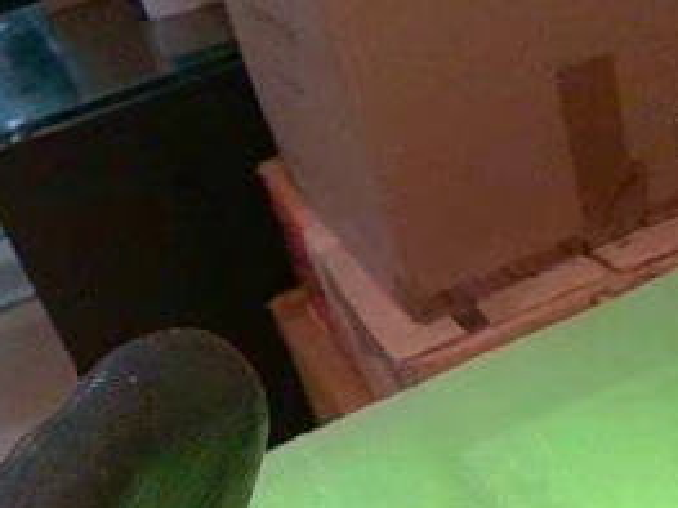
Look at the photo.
(1) which is deeper the spot at (339, 168) or the spot at (225, 462)
A) the spot at (339, 168)
B) the spot at (225, 462)
Solution: A
(2) What is the depth value of the spot at (429, 9)?
A) 641 mm
B) 1564 mm
C) 1001 mm
D) 410 mm
Solution: A
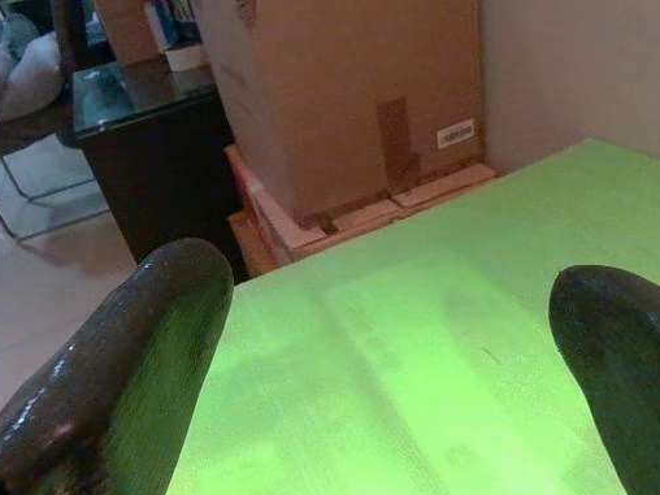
(3) which is deeper the spot at (309, 459) or the spot at (250, 163)
A) the spot at (250, 163)
B) the spot at (309, 459)
Solution: A
(4) What is the depth value of the spot at (352, 342)?
A) 409 mm
B) 808 mm
Solution: A
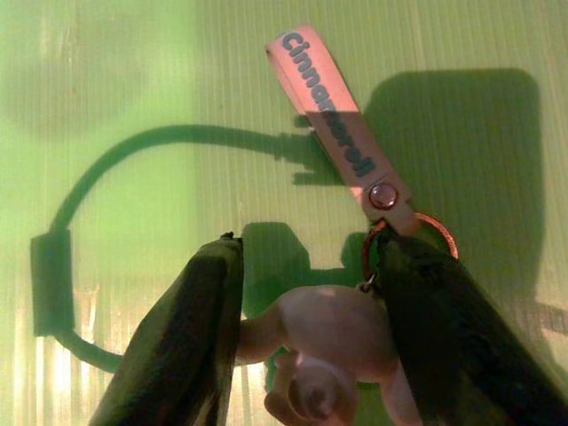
(5) which is deeper the spot at (257, 138) or the spot at (194, 274)
A) the spot at (257, 138)
B) the spot at (194, 274)
Solution: A
(6) What is the depth value of the spot at (550, 227)?
A) 56 mm
B) 108 mm
Solution: B
